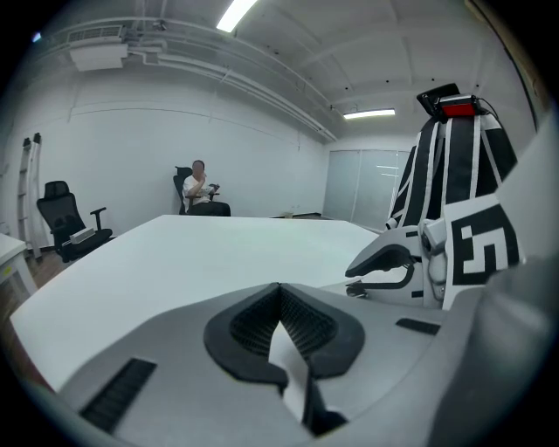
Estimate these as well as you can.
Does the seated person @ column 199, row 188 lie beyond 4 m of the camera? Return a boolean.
false
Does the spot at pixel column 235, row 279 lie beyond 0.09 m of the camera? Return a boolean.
true
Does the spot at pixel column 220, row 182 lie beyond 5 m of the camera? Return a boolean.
false
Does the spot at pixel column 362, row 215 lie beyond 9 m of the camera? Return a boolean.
false
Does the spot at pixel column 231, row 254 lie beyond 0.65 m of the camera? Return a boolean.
false
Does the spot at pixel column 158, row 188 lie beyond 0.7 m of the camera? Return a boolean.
true
